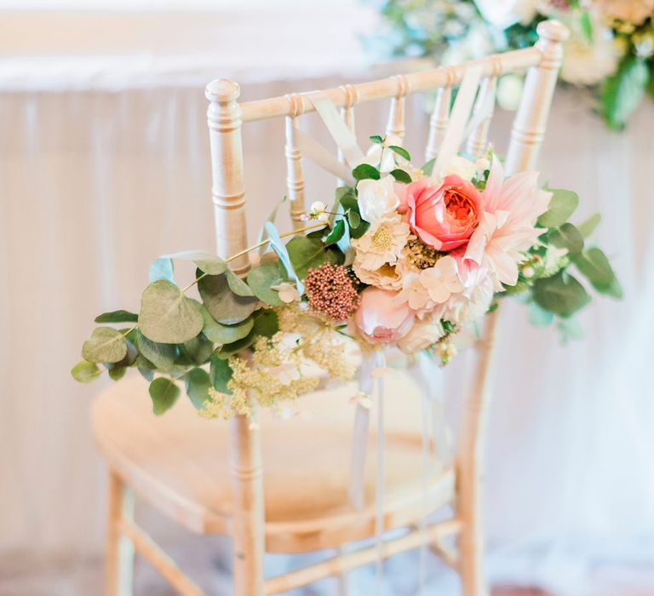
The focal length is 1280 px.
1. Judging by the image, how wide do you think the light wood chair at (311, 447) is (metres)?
0.444 m
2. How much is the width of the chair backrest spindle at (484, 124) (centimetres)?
2.1 cm
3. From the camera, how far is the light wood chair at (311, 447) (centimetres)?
161.5 cm
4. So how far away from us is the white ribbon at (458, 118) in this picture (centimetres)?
134.9 cm
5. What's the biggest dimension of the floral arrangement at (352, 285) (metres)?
0.549 m
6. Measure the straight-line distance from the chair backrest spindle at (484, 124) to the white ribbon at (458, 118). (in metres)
0.090 m
